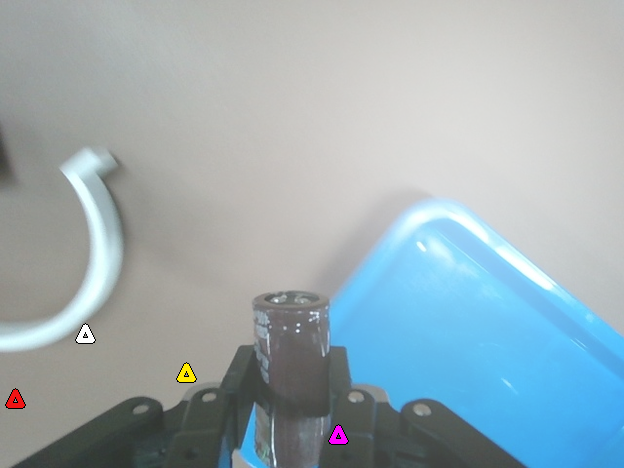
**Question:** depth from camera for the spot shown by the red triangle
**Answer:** 12.0 inches.

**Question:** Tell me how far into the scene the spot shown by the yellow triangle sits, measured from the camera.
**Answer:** 12.2 inches.

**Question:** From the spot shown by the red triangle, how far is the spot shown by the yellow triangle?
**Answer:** 5.5 inches.

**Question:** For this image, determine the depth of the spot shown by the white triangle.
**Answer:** 11.8 inches.

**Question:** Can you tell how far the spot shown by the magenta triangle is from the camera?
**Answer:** 3.6 inches.

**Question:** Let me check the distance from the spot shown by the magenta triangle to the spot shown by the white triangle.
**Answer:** 11.1 inches.

